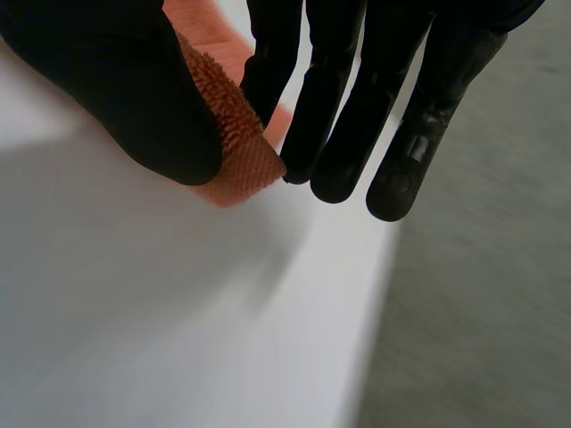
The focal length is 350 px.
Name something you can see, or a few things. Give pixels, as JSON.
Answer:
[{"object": "orange towel", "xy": [238, 148]}]

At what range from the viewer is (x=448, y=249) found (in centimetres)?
66.2

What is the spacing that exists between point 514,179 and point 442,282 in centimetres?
24.0

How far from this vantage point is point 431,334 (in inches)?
28.13

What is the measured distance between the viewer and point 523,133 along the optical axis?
53.4 cm

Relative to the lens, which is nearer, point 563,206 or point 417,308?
point 563,206

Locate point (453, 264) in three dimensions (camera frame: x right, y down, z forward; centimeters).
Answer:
(32.9, 10.2, 67.2)

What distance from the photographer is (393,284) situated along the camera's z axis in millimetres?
694

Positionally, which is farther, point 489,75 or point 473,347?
point 473,347

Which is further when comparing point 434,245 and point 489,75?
point 434,245

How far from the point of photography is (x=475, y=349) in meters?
0.736

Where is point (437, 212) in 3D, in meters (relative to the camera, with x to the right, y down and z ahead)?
(0.283, 0.003, 0.640)

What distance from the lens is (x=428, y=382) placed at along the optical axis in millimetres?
729

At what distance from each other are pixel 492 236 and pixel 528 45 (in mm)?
310

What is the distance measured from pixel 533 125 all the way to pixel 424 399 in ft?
1.881

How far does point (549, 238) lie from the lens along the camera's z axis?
586 millimetres

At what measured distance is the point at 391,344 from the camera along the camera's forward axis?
68.3 centimetres

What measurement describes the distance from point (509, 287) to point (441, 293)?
0.121m
